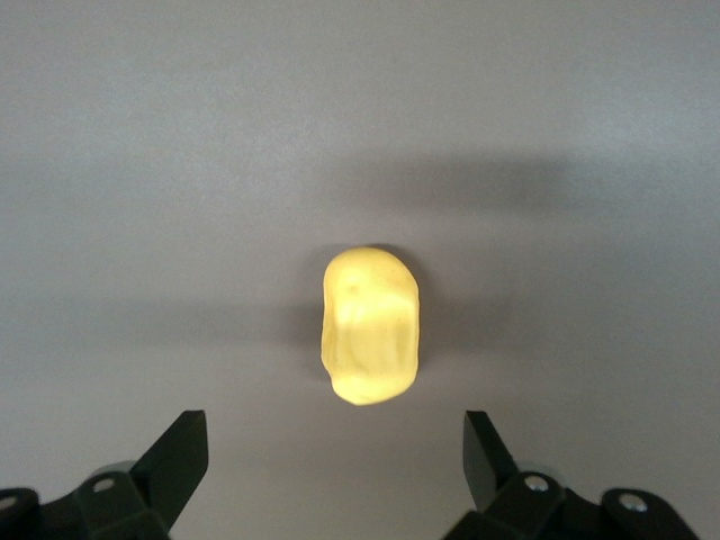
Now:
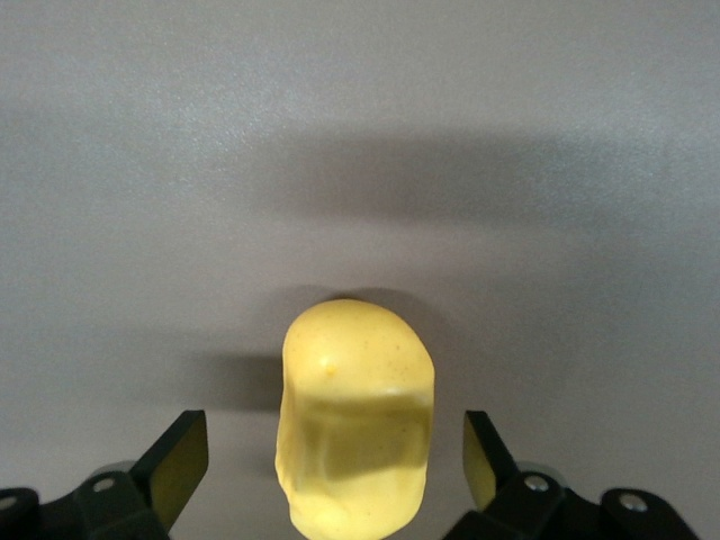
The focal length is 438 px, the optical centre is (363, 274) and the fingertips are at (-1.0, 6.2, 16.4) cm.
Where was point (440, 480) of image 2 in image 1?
[433, 381]
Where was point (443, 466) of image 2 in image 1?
[435, 370]
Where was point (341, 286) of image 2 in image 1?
[361, 242]
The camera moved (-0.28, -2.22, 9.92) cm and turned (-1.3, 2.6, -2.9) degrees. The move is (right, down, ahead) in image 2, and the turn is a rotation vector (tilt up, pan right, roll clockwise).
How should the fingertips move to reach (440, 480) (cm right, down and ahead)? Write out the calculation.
In image 1: (433, 381)
Lens distortion: small
Without the rotation = (433, 381) rotated by (1.3, -2.6, 2.9) degrees = (407, 373)
Parallax in y = 373 - 480 = -107 px
Pixels from centre = 373 - 274 = 99 px
Depth = (focal length · move down - pixels from centre · move ahead) / parallax = (438 · (-2.22) - 99 · 9.92) / (-107) = (-972.36 - 982.08) / (-107) = -1954.44 / (-107) = 18.3 cm
Right of the camera = (x - centre x) · depth / focal length = (440 - 363) · 18.3 / 438 = 3.2 cm
Down from the camera = (y - centre y) · depth / focal length = (480 - 274) · 18.3 / 438 = 8.6 cm
From the fingertips = (right, down, depth) - fingertips = (3.2, 8.6, 18.3) - (-1.0, 6.2, 16.4) = (4.2, 2.4, 1.9) cm
Is that point where the fingertips would close? no
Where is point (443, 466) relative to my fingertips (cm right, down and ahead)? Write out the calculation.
In image 1: (435, 370)
Lens distortion: small
Without the rotation = (435, 370) rotated by (1.3, -2.6, 2.9) degrees = (410, 362)
Parallax in y = 362 - 466 = -104 px
Pixels from centre = 362 - 274 = 88 px
Depth = (focal length · move down - pixels from centre · move ahead) / parallax = (438 · (-2.22) - 88 · 9.92) / (-104) = (-972.36 - 872.96) / (-104) = -1845.32 / (-104) = 17.7 cm
Right of the camera = (x - centre x) · depth / focal length = (443 - 363) · 17.7 / 438 = 3.2 cm
Down from the camera = (y - centre y) · depth / focal length = (466 - 274) · 17.7 / 438 = 7.8 cm
From the fingertips = (right, down, depth) - fingertips = (3.2, 7.8, 17.7) - (-1.0, 6.2, 16.4) = (4.2, 1.6, 1.3) cm
Is that point where the fingertips would close? maybe
